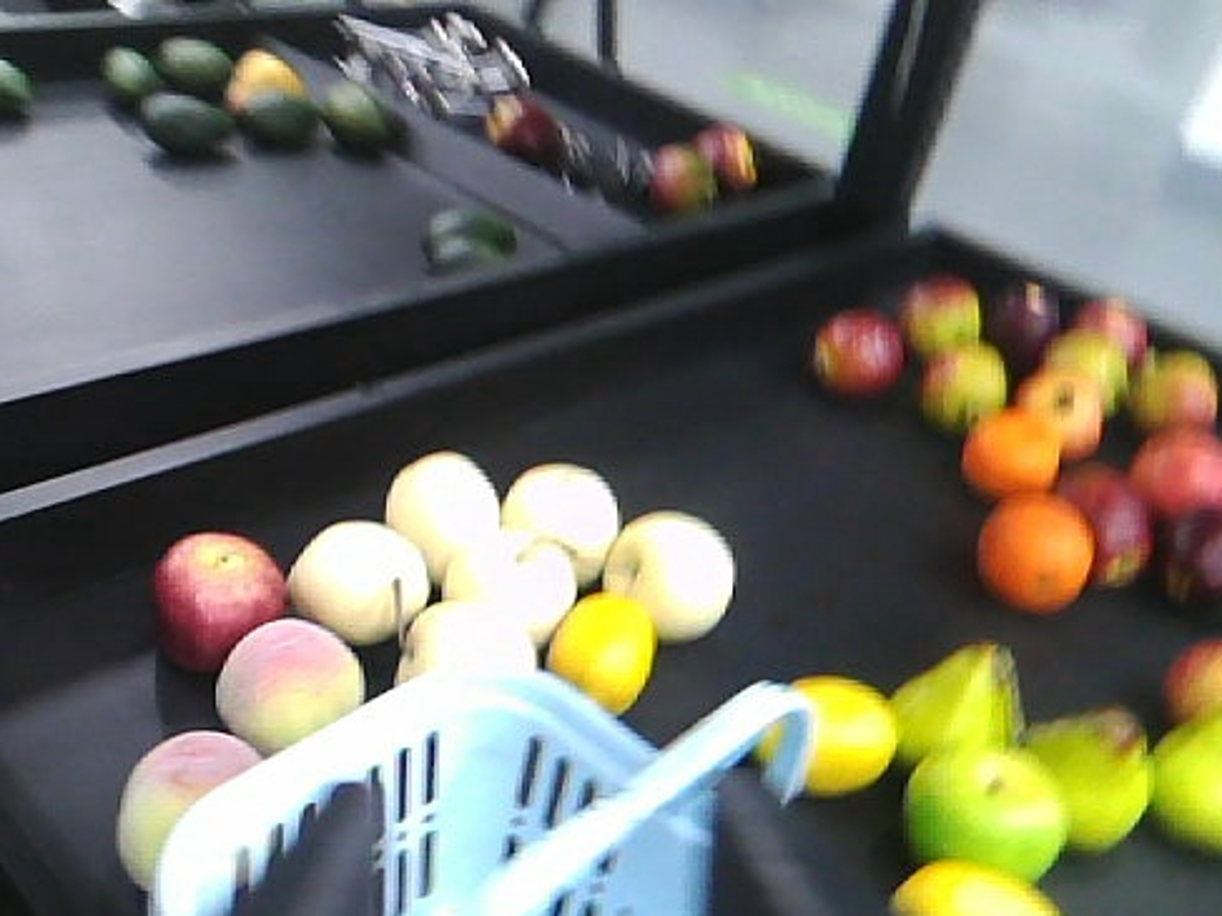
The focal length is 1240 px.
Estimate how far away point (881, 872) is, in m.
0.687
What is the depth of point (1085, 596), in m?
0.941
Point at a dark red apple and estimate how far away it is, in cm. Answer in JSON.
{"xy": [217, 583], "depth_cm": 72.7}
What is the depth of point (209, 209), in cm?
132.4
